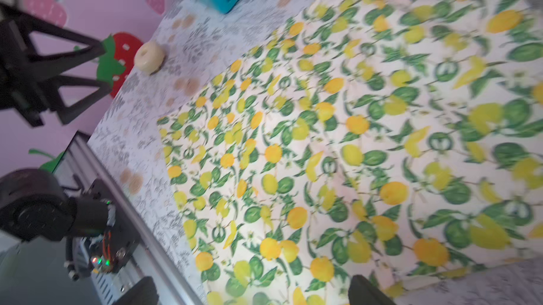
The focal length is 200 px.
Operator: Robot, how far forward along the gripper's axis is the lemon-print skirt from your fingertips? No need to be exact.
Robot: 0.15 m
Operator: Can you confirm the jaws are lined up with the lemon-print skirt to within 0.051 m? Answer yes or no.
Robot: No
